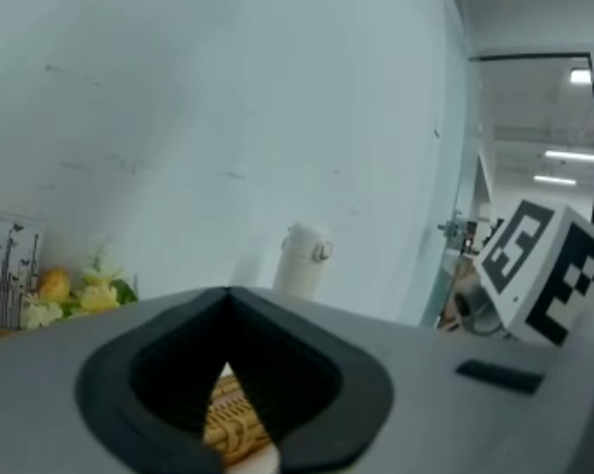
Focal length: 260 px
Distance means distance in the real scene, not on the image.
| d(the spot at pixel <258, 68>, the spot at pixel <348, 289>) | 61.5 centimeters |
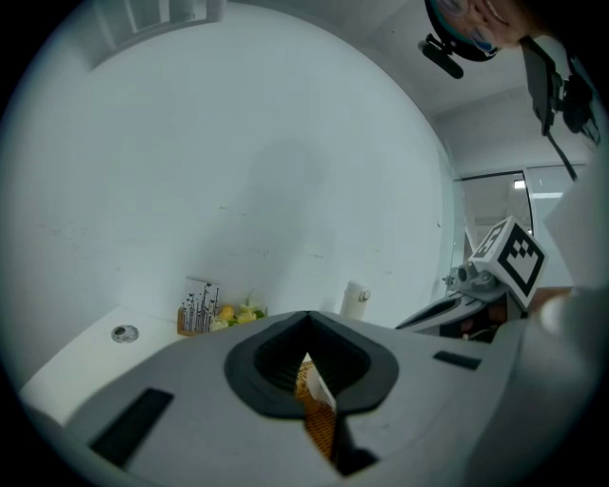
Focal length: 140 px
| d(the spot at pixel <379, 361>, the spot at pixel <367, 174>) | 60.2 centimeters |
